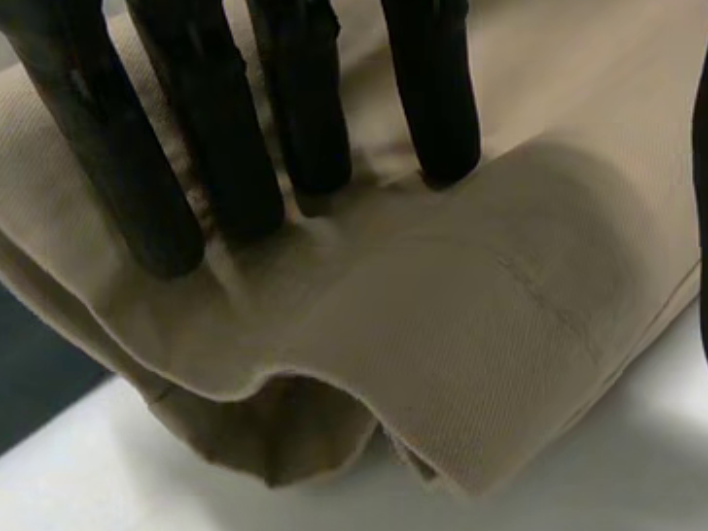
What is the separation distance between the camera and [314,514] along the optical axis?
181mm

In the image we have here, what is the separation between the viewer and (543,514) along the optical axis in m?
0.16

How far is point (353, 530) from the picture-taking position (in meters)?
0.17

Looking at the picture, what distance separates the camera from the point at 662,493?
15.6cm

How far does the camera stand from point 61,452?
9.18 inches

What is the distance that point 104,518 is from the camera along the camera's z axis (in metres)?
0.20
